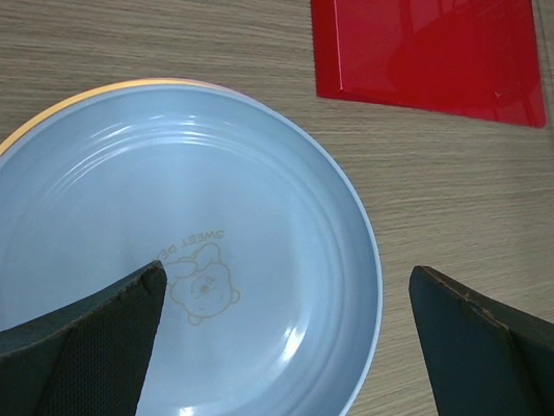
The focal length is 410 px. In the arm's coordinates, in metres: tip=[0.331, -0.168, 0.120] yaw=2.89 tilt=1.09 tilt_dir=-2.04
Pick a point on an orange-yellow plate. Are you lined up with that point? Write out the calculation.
Orange-yellow plate: at (29, 133)
Where the gripper would land if lowered straight down: (229, 279)
Error right in the image ~ -0.097 m
Error up in the image ~ 0.060 m
Image right, in the arm's axes = (cos(yaw), sin(yaw)) = (cos(2.89), sin(2.89)) = (-0.969, 0.249)
Image up, in the arm's axes = (-sin(yaw), cos(yaw)) = (-0.249, -0.969)
Move = error right * image right + error up * image up = -0.097 * (-0.969, 0.249) + 0.060 * (-0.249, -0.969) = (0.079, -0.082) m
New position = tip + move = (0.331, -0.168) + (0.079, -0.082) = (0.410, -0.250) m
Distance to move = sqrt(0.079**2 + (-0.082)**2) = 0.114 m
Lined up (within 0.02 m)? 0.114 >= 0.02, so no
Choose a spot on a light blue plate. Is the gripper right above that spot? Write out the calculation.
Light blue plate: at (123, 199)
Where the gripper would land if lowered straight down: (229, 279)
Error right in the image ~ -0.058 m
Error up in the image ~ 0.041 m
Image right, in the arm's axes = (cos(yaw), sin(yaw)) = (cos(2.89), sin(2.89)) = (-0.969, 0.249)
Image up, in the arm's axes = (-sin(yaw), cos(yaw)) = (-0.249, -0.969)
Move = error right * image right + error up * image up = -0.058 * (-0.969, 0.249) + 0.041 * (-0.249, -0.969) = (0.046, -0.054) m
New position = tip + move = (0.331, -0.168) + (0.046, -0.054) = (0.377, -0.222) m
Distance to move = sqrt(0.046**2 + (-0.054)**2) = 0.071 m
Lined up (within 0.02 m)? 0.071 >= 0.02, so no
